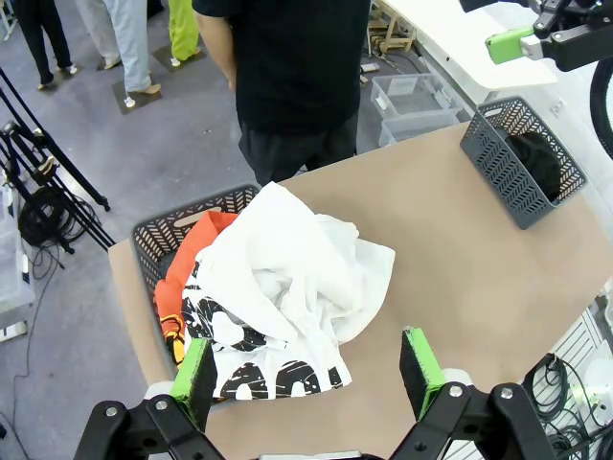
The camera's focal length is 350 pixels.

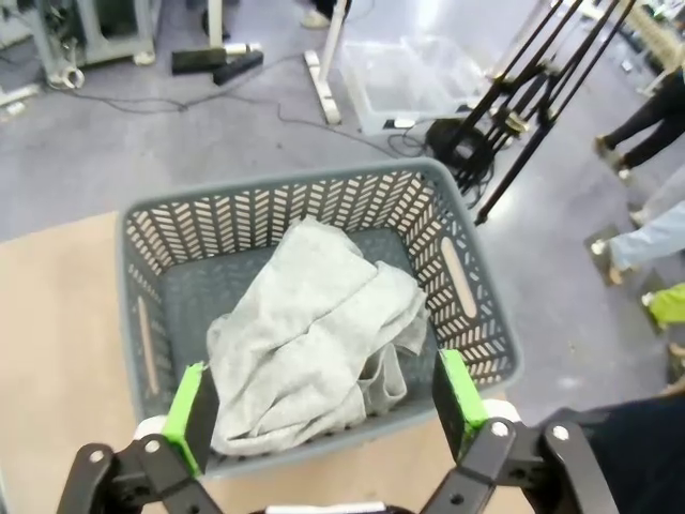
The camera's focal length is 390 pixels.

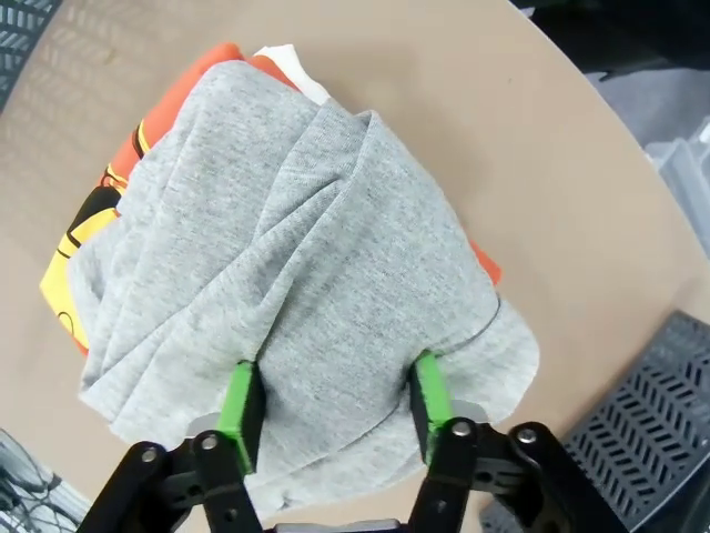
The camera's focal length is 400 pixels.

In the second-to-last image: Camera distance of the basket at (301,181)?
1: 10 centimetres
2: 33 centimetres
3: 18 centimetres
2
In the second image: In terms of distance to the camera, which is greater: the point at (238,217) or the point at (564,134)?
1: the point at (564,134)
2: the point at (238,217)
1
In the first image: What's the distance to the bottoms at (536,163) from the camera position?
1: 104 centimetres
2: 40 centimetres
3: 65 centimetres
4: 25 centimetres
3
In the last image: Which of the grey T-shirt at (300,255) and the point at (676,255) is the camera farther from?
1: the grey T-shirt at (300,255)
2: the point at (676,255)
2
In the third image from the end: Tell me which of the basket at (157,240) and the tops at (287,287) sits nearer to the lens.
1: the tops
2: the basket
1
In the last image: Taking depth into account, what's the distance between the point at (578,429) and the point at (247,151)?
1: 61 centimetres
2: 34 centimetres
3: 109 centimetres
2
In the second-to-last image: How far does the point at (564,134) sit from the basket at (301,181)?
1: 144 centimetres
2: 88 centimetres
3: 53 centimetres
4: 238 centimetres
4
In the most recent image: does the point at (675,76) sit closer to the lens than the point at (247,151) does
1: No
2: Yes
1
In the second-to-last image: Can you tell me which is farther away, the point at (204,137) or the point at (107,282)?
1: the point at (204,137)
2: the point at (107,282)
1
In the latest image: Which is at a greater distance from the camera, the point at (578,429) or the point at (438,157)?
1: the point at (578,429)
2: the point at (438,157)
1
